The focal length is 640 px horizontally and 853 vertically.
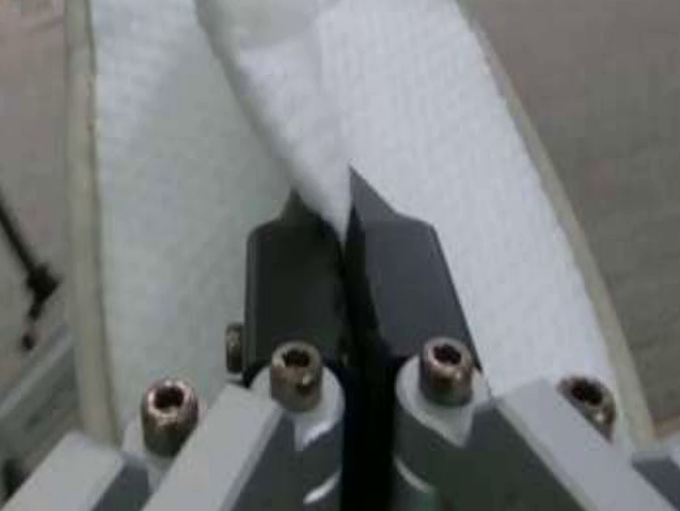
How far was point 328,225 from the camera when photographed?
12.3 cm

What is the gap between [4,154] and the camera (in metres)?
1.319

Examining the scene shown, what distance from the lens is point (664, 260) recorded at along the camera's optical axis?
911 millimetres

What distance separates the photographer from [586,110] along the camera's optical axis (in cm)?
126.5

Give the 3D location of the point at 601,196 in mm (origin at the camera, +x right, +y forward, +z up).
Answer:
(411, 1045, 73)

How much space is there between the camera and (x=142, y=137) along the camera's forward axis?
0.503 ft

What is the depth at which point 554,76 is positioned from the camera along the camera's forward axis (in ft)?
4.576

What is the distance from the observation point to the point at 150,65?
0.157 m

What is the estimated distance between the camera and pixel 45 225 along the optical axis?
1118 millimetres

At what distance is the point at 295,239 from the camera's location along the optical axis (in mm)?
119

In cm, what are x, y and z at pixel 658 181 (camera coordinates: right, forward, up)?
(50.5, 105.6, 9.2)
